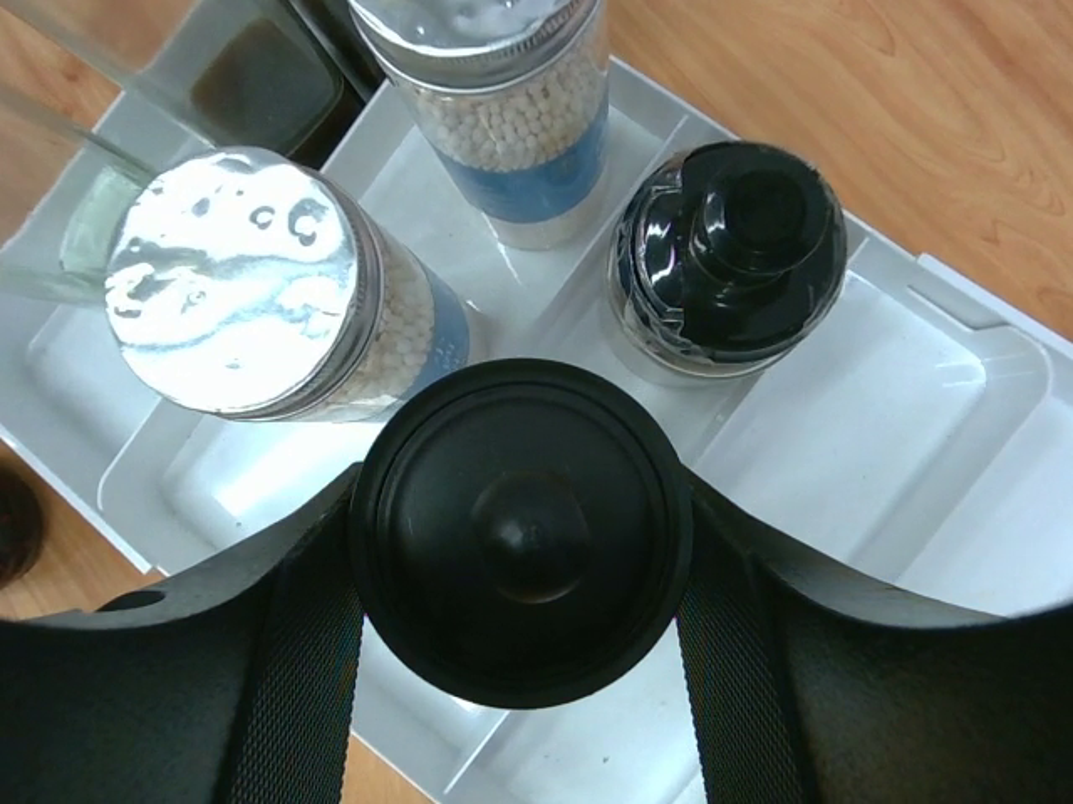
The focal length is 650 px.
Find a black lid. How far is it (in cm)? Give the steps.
Location: (523, 536)
Edge pixels: (521, 360), (521, 707)
Size in the image = 707 - 360 = 347 px
Physical size ≈ 5.9 cm
Distance = focal length × physical size / size in the image = 650 × 5.9 / 347 = 11.1 cm
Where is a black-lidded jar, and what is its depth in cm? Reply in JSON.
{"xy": [728, 255], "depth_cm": 14.1}
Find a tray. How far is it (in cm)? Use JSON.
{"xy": [902, 444], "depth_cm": 25.9}
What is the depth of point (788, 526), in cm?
26.3
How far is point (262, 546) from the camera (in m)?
0.098
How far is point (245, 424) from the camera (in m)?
0.288
